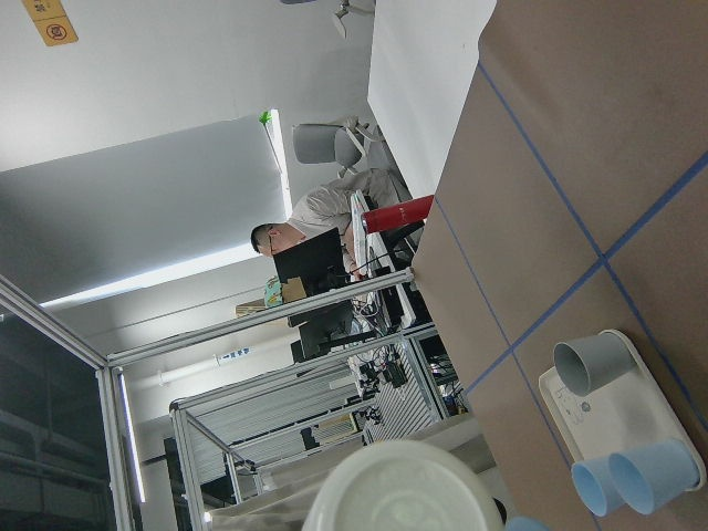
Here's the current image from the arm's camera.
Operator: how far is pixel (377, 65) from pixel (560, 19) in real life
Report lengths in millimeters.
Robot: 1079
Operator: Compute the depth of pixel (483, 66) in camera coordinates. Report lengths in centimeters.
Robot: 85.6
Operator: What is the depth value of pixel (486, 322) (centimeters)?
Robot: 114.9
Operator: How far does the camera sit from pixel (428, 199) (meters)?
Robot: 1.479
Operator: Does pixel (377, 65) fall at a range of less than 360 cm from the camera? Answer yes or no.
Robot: Yes.
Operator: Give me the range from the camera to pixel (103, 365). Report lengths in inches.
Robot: 54.4
